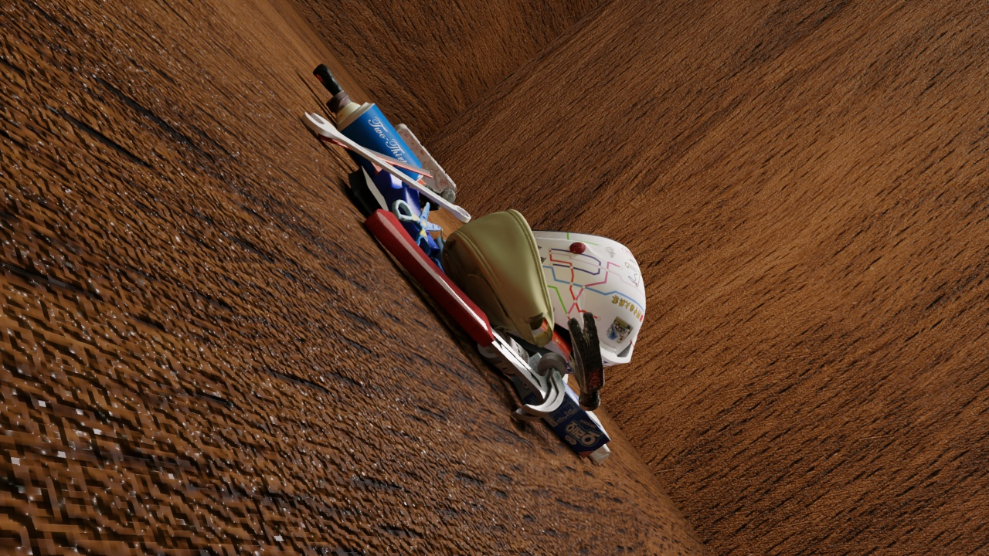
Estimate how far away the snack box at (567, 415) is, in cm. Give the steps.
Opposite edges: (513, 377), (600, 463)
Actual size ≈ 18.2 cm
Apparent size = √((600 − 513)² + (463 − 377)²) = 122 px
Focal length ≈ 710 px
Distance = focal length × actual size ÷ apparent size = 710 × 18.2 ÷ 122 = 105.9 cm
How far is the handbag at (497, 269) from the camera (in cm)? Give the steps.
Opposite edges: (504, 210), (538, 347)
Actual size ≈ 19.2 cm
Apparent size = √((538 − 504)² + (347 − 210)²) = 141 px
Distance = focal length × actual size ÷ apparent size = 710 × 19.2 ÷ 141 = 96.7 cm
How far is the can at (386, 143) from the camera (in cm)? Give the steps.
Opposite edges: (359, 106), (417, 180)
Actual size ≈ 15.2 cm
Apparent size = √((417 − 359)² + (180 − 106)²) = 94 px
Distance = focal length × actual size ÷ apparent size = 710 × 15.2 ÷ 94 = 114.8 cm
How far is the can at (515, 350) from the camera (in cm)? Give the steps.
Opposite edges: (477, 344), (516, 375)
Actual size ≈ 6.6 cm
Apparent size = √((516 − 477)² + (375 − 344)²) = 50 px
Distance = focal length × actual size ÷ apparent size = 710 × 6.6 ÷ 50 = 93.7 cm
